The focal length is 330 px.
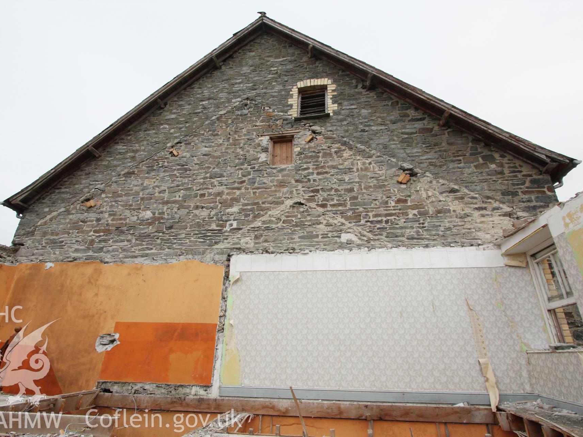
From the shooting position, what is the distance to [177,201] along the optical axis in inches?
282

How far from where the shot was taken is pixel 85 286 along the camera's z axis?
6611 millimetres

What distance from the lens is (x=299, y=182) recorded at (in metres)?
6.87

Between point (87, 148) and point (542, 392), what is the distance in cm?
976

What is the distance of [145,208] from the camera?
23.7 feet

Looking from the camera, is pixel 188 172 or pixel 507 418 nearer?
pixel 507 418

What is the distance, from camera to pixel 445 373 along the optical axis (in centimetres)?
511

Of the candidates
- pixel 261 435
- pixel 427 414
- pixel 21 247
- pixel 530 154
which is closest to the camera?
pixel 261 435

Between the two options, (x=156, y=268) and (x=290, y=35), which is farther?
(x=290, y=35)

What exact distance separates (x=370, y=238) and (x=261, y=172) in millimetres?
2678

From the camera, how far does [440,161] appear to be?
6.54 metres

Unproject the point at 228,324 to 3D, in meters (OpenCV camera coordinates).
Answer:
(-1.11, 1.88, 5.90)

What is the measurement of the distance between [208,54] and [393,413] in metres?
8.77

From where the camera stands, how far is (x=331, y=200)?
6539 mm

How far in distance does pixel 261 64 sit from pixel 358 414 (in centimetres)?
803

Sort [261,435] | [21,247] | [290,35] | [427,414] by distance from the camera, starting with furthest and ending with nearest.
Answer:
[290,35] → [21,247] → [427,414] → [261,435]

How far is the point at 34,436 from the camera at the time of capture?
150 inches

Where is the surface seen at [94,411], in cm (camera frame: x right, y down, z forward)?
(-334, 326, 563)

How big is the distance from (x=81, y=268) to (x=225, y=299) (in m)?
3.18

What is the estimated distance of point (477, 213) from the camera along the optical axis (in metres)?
6.00

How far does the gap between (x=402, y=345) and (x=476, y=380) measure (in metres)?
1.13

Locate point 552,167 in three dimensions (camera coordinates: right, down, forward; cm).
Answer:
(455, -90, 587)
